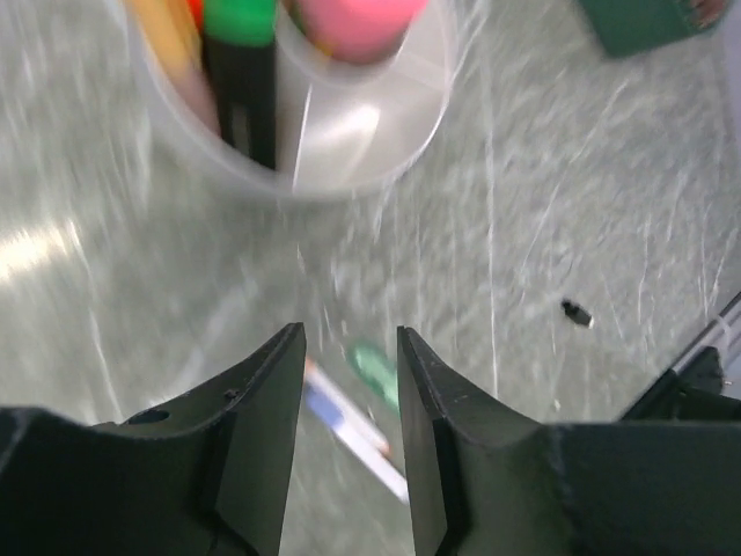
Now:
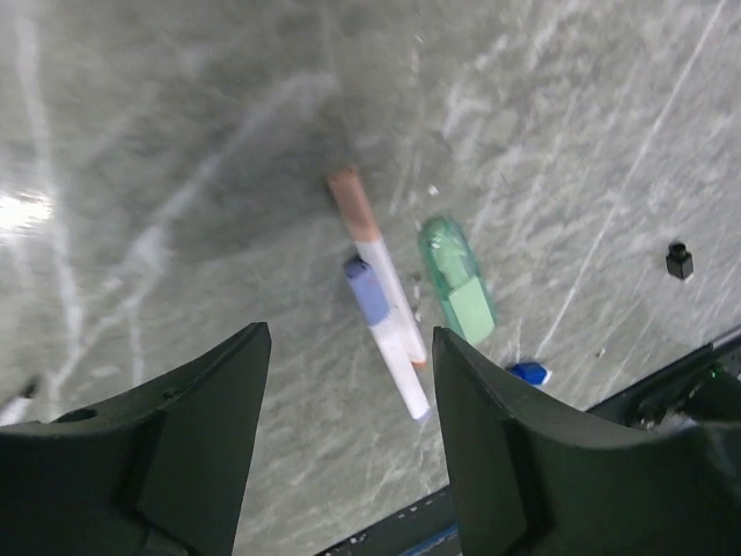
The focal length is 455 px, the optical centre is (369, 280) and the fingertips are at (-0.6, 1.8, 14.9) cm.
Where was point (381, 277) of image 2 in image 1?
[329, 394]
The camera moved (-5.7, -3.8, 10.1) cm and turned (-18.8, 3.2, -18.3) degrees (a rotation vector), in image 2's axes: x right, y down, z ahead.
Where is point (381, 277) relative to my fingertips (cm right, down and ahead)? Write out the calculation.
In image 1: (329, 394)
Lens distortion: small
With the camera's turn undone = (329, 394) rotated by (18.8, -3.2, 18.3) degrees = (295, 223)
Shift in x = 295 - 381 = -86 px
Pixels from centre = 295 - 369 = -74 px
Depth = (focal length × move right - pixels from centre × move ahead) / shift = (455 × (-5.7) - (-74) × 10.1) / (-86) = (-2593.5 - (-747.4)) / (-86) = -1846.1 / (-86) = 21.5 cm
Right of the camera = (x - centre x) × depth / focal length = (381 - 369) × 21.5 / 455 = 0.6 cm
Down from the camera = (y - centre y) × depth / focal length = (277 - 280) × 21.5 / 455 = -0.1 cm
Offset = (right, down, depth) - fingertips = (0.6, -0.1, 21.5) - (-0.6, 1.8, 14.9) = (1.2, -1.9, 6.6) cm
Between the fingers? no
